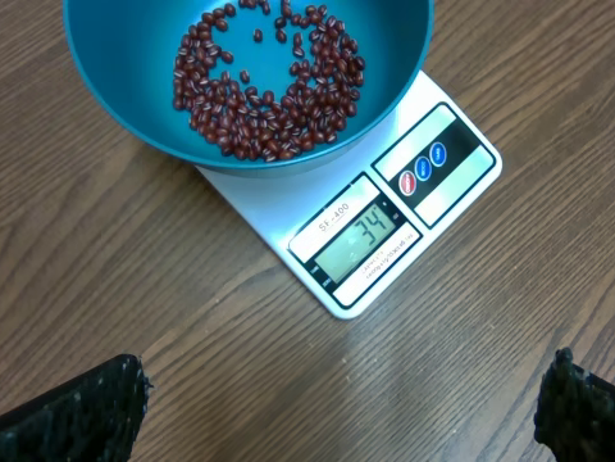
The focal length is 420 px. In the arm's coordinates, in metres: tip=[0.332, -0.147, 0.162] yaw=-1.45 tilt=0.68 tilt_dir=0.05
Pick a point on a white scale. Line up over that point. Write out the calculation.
White scale: at (349, 218)
Spot straight below the gripper: (331, 345)
Offset right in the picture ≈ 0.009 m
Offset up in the picture ≈ 0.076 m
Picture right, in the arm's axes = (cos(yaw), sin(yaw)) = (cos(-1.45), sin(-1.45)) = (0.121, -0.993)
Picture up, in the arm's axes = (-sin(yaw), cos(yaw)) = (0.993, 0.121)
Move = offset right × picture right + offset up × picture up = 0.009 × (0.121, -0.993) + 0.076 × (0.993, 0.121) = (0.077, 0.000) m
Target = tip + move = (0.332, -0.147) + (0.077, 0.000) = (0.409, -0.147) m
Length of the move = √(0.077² + 0.000²) = 0.077 m
Lined up already (within 0.02 m)? 0.077 ≥ 0.02, so no
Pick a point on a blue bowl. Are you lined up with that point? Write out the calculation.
Blue bowl: at (126, 32)
Spot straight below the gripper: (331, 345)
Offset right in the picture ≈ -0.112 m
Offset up in the picture ≈ 0.160 m
Picture right, in the arm's axes = (cos(yaw), sin(yaw)) = (cos(-1.45), sin(-1.45)) = (0.121, -0.993)
Picture up, in the arm's axes = (-sin(yaw), cos(yaw)) = (0.993, 0.121)
Move = offset right × picture right + offset up × picture up = -0.112 × (0.121, -0.993) + 0.160 × (0.993, 0.121) = (0.145, 0.131) m
Target = tip + move = (0.332, -0.147) + (0.145, 0.131) = (0.477, -0.016) m
Length of the move = √(0.145² + 0.131²) = 0.195 m
Lined up (within 0.02 m)? 0.195 ≥ 0.02, so no
